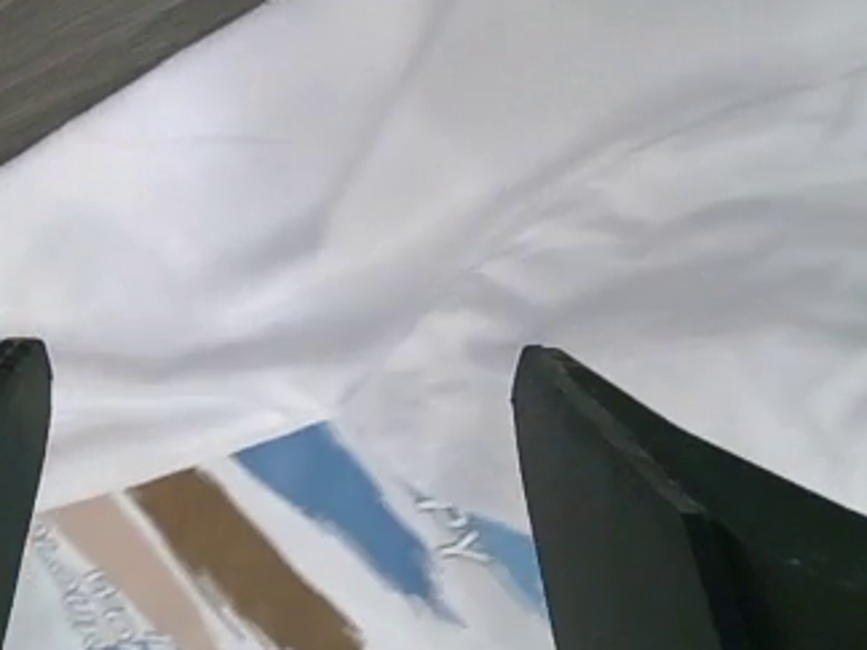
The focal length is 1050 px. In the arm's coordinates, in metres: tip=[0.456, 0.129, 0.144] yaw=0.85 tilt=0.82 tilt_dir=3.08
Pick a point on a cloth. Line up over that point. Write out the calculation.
Cloth: at (705, 102)
Going straight down, the gripper lands at: (572, 207)
Gap right in the image ≈ 0.028 m
Gap up in the image ≈ 0.027 m
Image right, in the arm's axes = (cos(yaw), sin(yaw)) = (cos(0.85), sin(0.85)) = (0.660, 0.751)
Image up, in the arm's axes = (-sin(yaw), cos(yaw)) = (-0.751, 0.660)
Move = gap right * image right + gap up * image up = 0.028 * (0.660, 0.751) + 0.027 * (-0.751, 0.660) = (-0.002, 0.039) m
Target = tip + move = (0.456, 0.129) + (-0.002, 0.039) = (0.454, 0.168) m
Length of the move = sqrt((-0.002)^2 + 0.039^2) = 0.039 m
Lined up already (within 0.02 m)? 0.039 >= 0.02, so no
